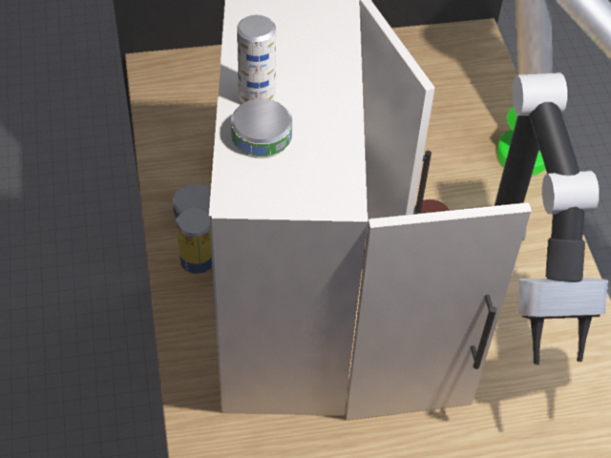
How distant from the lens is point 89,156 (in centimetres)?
334.7

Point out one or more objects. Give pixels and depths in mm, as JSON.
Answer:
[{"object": "can", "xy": [194, 240], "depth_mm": 1953}]

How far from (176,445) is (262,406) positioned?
155 millimetres

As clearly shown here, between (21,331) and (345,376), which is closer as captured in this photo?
(345,376)

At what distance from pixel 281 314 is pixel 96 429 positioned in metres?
1.320

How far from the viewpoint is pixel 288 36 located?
1659 millimetres

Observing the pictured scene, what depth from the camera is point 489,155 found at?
7.351 feet

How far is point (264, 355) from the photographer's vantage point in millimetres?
1713

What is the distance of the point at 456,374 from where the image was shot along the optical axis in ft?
5.877

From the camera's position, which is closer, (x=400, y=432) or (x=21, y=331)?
(x=400, y=432)

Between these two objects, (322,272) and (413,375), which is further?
(413,375)

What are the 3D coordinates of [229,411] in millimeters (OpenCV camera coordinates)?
(-128, 308, 1857)

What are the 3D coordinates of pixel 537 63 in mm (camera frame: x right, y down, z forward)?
(426, -303, 2015)

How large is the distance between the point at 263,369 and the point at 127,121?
72.76 inches

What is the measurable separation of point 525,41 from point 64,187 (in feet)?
5.609

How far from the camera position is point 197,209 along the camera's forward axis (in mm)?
1975

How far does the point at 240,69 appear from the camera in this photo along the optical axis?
59.77 inches

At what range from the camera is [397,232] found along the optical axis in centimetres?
145.8
